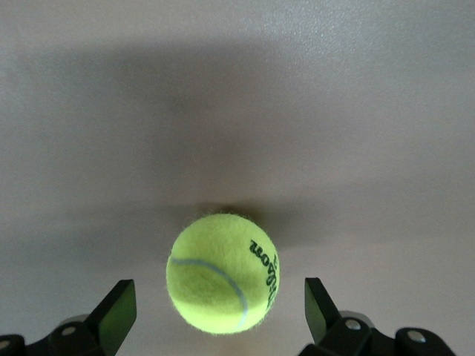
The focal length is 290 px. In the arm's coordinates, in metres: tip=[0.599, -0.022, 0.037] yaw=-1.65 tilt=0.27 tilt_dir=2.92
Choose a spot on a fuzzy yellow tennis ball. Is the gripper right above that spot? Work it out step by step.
Fuzzy yellow tennis ball: pixel (223, 261)
Where the gripper would land: (220, 283)
Gap right in the image ≈ 0.003 m
Gap up in the image ≈ 0.021 m
Image right, in the arm's axes = (cos(yaw), sin(yaw)) = (cos(-1.65), sin(-1.65)) = (-0.079, -0.997)
Image up, in the arm's axes = (-sin(yaw), cos(yaw)) = (0.997, -0.079)
Move = gap right × image right + gap up × image up = 0.003 × (-0.079, -0.997) + 0.021 × (0.997, -0.079) = (0.021, -0.005) m
Goal = tip + move = (0.599, -0.022) + (0.021, -0.005) = (0.620, -0.027) m
Length of the move = √(0.021² + (-0.005)²) = 0.022 m
Lined up (within 0.02 m)? 0.022 ≥ 0.02, so no
